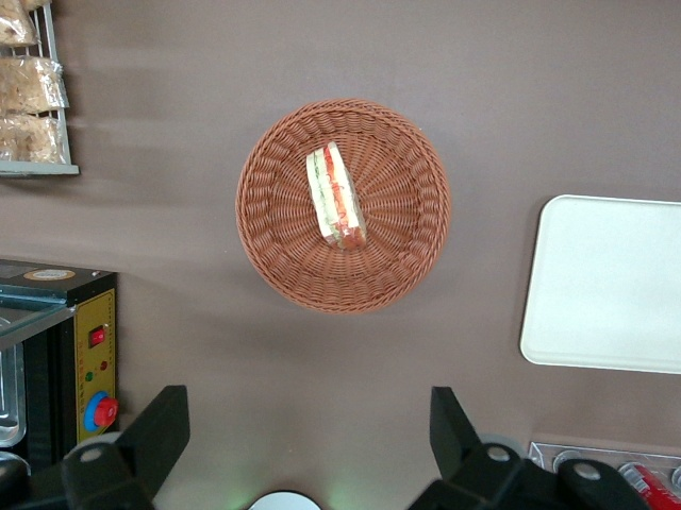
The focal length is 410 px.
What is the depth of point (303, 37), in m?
0.576
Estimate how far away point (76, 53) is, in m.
0.589
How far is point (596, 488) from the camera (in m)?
0.090
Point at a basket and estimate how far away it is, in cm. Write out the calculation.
Pixel: (278, 244)
Edges: (235, 206), (450, 206)
Size in pixels = 450 - 235 = 215 px
Real size ≈ 29.4 cm
Depth = focal length × real size / size in pixels = 410 × 29.4 / 215 = 56.1 cm
